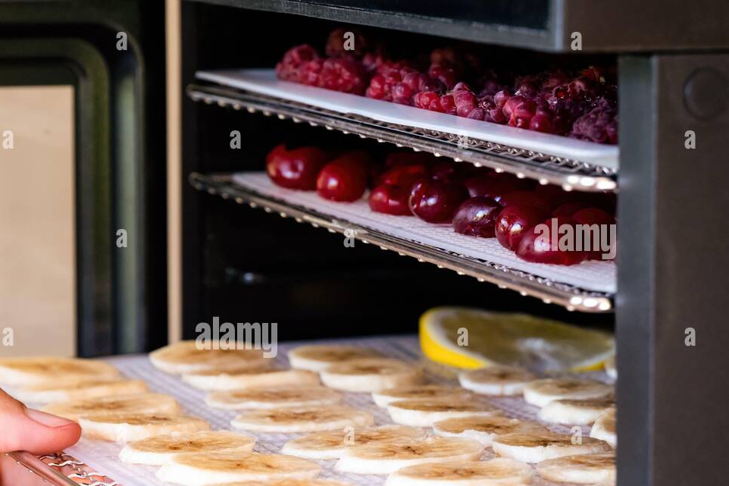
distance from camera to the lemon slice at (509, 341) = 71.7 centimeters
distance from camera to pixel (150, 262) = 70.3 centimeters
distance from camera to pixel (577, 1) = 46.0 centimeters
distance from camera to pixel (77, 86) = 69.0 centimeters
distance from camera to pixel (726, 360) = 48.1 centimeters
